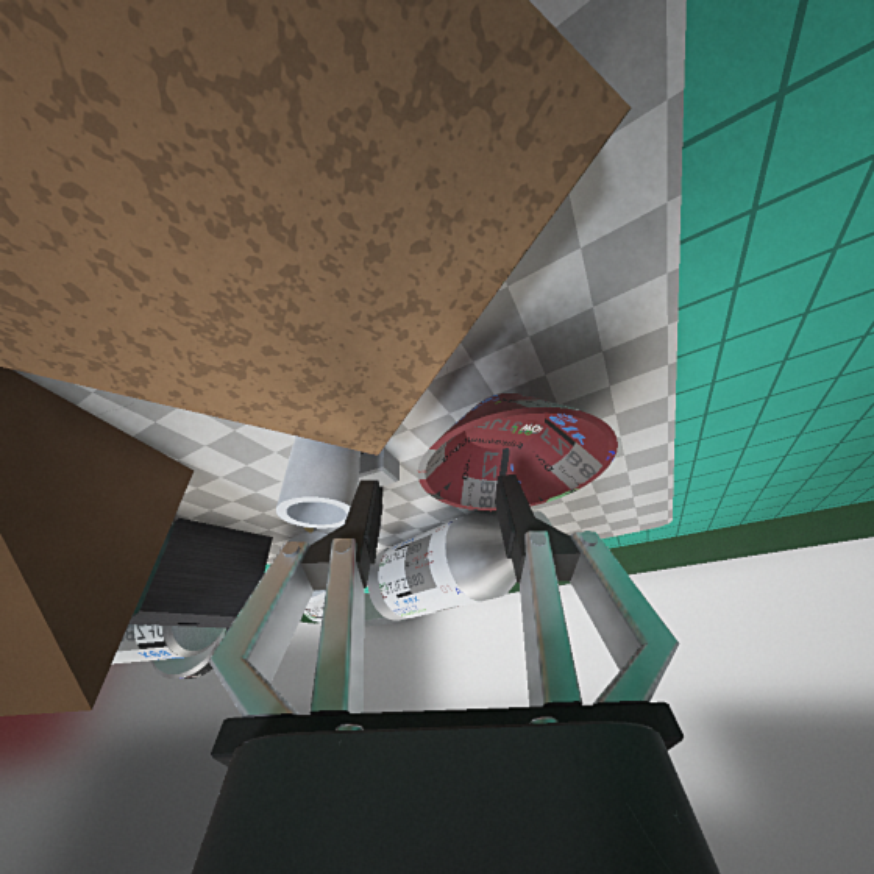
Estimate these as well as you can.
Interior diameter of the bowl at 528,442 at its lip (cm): 7.6 cm
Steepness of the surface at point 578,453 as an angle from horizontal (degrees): 51°
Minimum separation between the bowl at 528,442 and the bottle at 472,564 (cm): 3.7 cm
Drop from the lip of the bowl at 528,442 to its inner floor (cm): 2.4 cm
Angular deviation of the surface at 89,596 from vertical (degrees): 0°
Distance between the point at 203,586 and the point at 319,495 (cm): 16.6 cm
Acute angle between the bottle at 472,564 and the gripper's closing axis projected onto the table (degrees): 44°
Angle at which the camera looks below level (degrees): 36°
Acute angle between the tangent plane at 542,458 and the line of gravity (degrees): 40°
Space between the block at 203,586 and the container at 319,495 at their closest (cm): 13.6 cm
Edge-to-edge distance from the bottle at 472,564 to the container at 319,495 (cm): 9.3 cm
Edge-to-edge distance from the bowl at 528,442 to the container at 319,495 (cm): 2.8 cm
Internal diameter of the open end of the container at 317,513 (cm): 2.4 cm
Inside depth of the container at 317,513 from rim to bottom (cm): 3.9 cm
